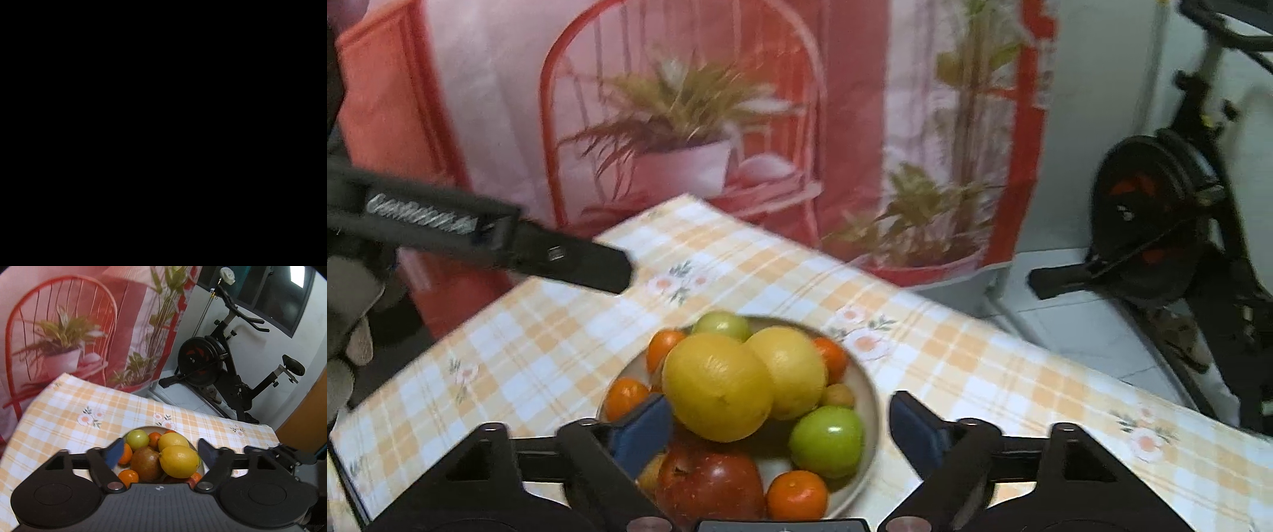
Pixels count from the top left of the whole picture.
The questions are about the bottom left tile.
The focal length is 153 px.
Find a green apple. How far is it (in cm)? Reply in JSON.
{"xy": [138, 440], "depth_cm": 28.7}
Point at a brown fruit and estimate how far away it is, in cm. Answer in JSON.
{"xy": [146, 464], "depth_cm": 23.9}
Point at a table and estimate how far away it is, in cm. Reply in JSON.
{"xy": [61, 413], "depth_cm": 31.8}
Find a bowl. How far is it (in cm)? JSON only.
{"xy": [201, 468], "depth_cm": 30.6}
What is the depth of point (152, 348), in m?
0.811
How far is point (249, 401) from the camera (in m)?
1.099
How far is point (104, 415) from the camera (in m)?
0.365
